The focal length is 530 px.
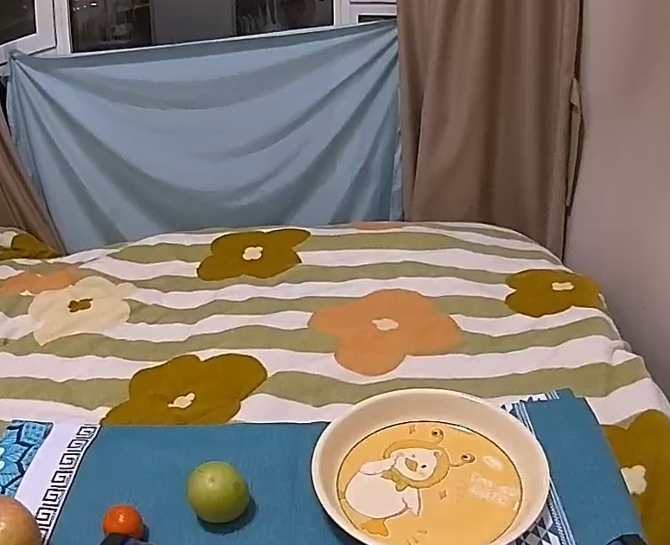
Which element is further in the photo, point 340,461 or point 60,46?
point 60,46

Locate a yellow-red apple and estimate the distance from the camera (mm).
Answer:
(2, 535), 322 mm

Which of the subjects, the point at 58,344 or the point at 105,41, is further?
the point at 105,41

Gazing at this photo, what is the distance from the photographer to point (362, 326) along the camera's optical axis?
40.28 inches

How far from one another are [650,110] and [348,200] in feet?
3.261

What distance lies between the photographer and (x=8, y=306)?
1.142 metres

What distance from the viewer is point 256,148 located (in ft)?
5.504

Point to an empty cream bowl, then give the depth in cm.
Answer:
(354, 431), 47.4 cm

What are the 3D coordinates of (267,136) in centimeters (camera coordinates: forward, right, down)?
(166.3, -21.6, -44.3)

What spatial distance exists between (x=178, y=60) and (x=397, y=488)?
1.519 meters

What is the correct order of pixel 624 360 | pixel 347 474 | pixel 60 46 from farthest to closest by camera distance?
pixel 60 46
pixel 624 360
pixel 347 474

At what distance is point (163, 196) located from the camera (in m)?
1.712

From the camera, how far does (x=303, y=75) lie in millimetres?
1590

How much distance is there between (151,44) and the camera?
1.541m

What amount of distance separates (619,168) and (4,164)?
1.839 m

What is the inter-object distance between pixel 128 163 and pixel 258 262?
71.3 cm

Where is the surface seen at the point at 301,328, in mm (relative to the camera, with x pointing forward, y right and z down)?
(1021, -65, 107)

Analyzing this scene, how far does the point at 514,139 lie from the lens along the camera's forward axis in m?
1.546

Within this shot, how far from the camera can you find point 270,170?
1710 millimetres
